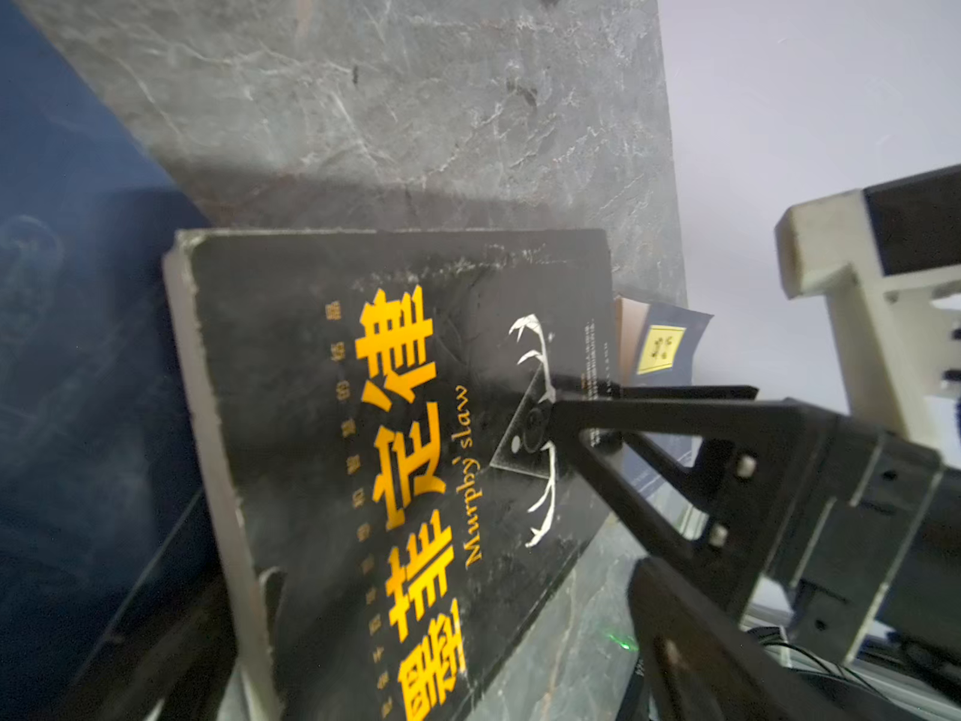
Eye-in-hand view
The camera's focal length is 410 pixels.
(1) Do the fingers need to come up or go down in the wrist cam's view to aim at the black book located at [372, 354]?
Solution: up
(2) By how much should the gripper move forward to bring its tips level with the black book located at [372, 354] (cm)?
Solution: around 2.4 cm
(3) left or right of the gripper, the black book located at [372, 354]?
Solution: left
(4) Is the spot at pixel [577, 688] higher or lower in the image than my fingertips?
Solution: lower
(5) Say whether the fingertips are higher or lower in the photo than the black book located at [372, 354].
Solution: lower
